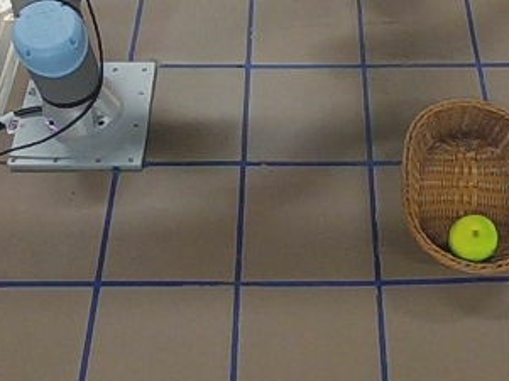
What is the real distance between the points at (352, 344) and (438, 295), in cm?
17.1
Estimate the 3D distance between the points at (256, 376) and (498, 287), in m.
0.431
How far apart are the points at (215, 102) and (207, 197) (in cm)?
21.9
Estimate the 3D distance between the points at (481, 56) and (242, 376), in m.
0.809
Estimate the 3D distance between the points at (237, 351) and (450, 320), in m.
0.353
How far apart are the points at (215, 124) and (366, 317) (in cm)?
48.1
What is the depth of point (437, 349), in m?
1.006
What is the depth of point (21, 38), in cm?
102.0
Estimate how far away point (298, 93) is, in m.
1.266
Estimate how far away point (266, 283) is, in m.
1.065
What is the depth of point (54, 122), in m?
1.166
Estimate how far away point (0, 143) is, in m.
1.207
